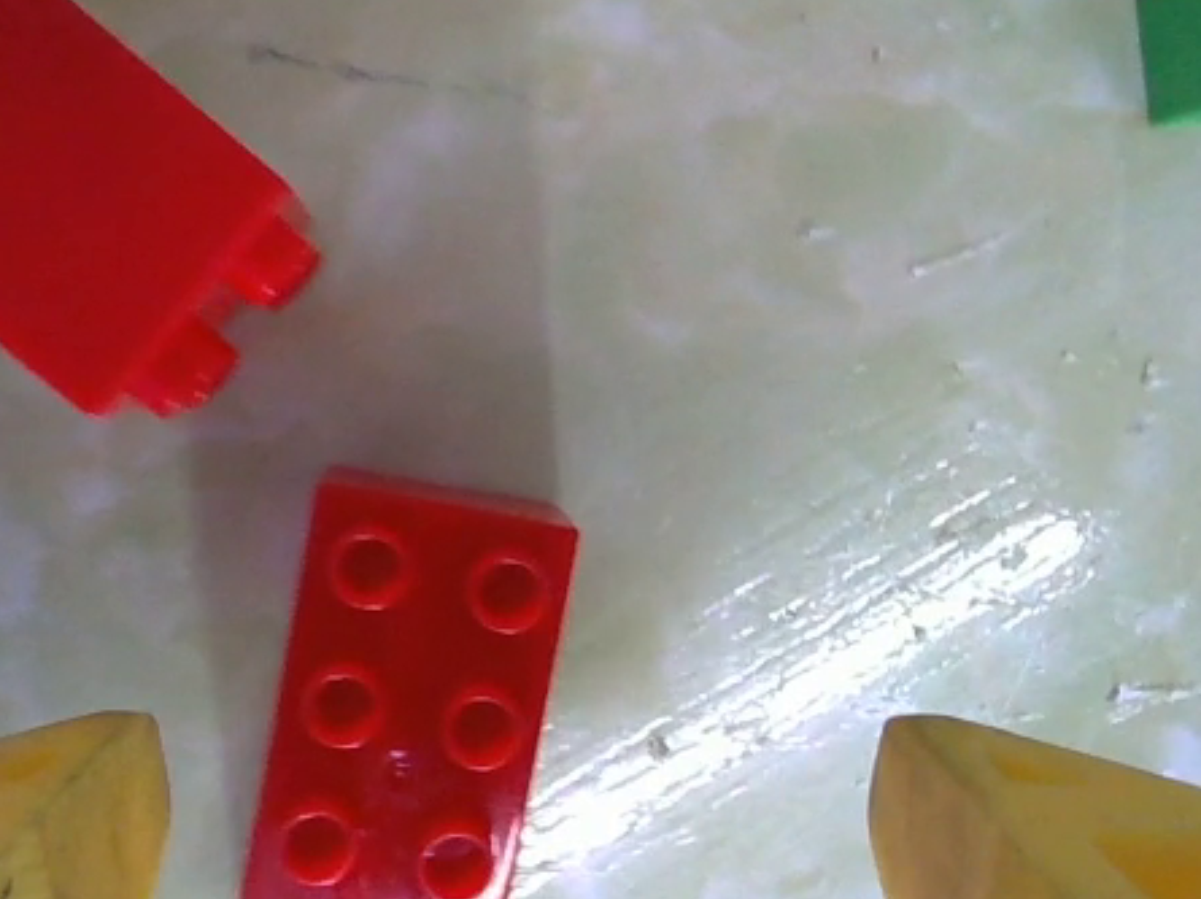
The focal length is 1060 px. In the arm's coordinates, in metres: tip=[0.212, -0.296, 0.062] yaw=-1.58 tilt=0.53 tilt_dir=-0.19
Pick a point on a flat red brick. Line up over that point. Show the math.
Flat red brick: at (406, 735)
Going straight down, the gripper lands at: (493, 630)
Offset right in the picture ≈ -0.010 m
Offset up in the picture ≈ -0.013 m
Picture right, in the arm's axes = (cos(yaw), sin(yaw)) = (cos(-1.58), sin(-1.58)) = (-0.009, -1.000)
Picture up, in the arm's axes = (-sin(yaw), cos(yaw)) = (1.000, -0.009)
Move = offset right · picture right + offset up · picture up = -0.010 · (-0.009, -1.000) + (-0.013) · (1.000, -0.009) = (-0.013, 0.010) m
Target = tip + move = (0.212, -0.296) + (-0.013, 0.010) = (0.199, -0.286) m
Length of the move = √((-0.013)² + 0.010²) = 0.016 m
Lined up before the move (within 0.02 m)? 0.016 < 0.02, so yes
